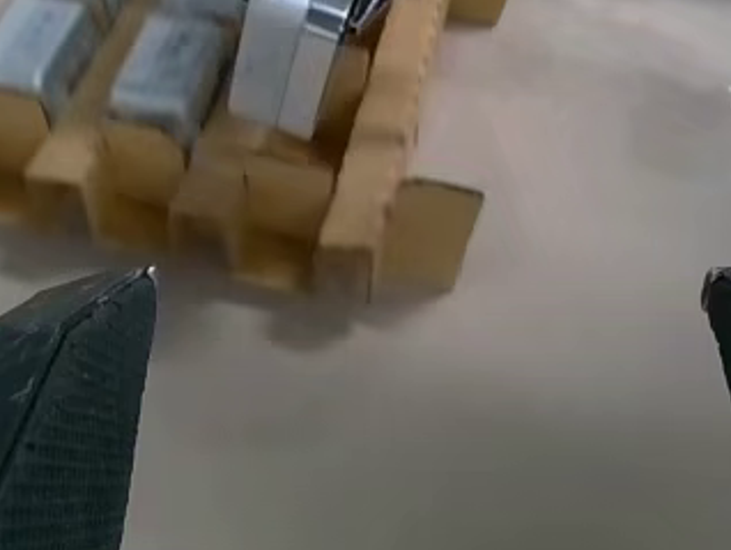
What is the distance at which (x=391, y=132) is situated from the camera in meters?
0.27

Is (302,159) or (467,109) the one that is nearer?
(302,159)

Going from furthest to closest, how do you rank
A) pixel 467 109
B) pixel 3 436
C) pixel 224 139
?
pixel 467 109 → pixel 224 139 → pixel 3 436

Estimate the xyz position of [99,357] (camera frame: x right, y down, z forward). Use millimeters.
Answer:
(-25, 8, 83)

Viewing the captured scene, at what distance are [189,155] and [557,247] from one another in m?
0.13

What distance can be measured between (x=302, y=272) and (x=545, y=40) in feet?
0.52

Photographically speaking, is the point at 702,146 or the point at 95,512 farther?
the point at 702,146

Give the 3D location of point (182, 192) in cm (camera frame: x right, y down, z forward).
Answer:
(-5.4, -2.4, 26.4)

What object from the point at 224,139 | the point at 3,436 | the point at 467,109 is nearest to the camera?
the point at 3,436

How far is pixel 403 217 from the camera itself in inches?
10.37

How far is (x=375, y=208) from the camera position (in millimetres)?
255

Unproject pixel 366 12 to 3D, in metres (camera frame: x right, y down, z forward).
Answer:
(0.000, -0.068, 0.231)

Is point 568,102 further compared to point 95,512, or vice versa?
point 568,102

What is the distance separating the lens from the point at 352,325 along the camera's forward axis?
0.28 metres

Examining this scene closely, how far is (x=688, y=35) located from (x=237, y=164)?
0.736 ft

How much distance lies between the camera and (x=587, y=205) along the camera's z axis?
318mm

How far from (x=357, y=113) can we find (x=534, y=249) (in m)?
0.08

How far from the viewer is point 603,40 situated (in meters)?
0.37

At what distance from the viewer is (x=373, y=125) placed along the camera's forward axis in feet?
0.88

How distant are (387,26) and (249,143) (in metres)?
0.07

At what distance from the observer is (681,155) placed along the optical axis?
13.37 inches

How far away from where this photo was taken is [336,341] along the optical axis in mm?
274
